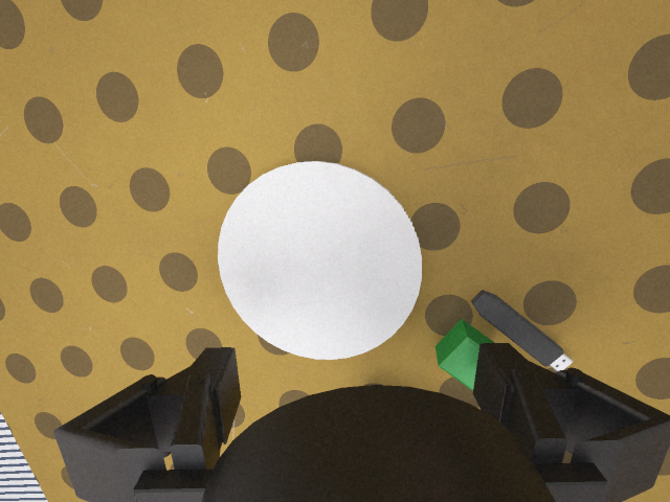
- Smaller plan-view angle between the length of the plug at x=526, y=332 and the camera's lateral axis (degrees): 37
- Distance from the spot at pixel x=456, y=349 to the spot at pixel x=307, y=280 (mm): 69
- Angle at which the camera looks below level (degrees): 71
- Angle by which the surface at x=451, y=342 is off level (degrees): 90
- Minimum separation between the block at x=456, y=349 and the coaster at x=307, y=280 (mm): 19
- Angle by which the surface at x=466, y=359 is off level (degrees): 0
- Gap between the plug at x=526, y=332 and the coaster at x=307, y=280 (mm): 22
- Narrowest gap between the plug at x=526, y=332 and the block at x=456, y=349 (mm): 6
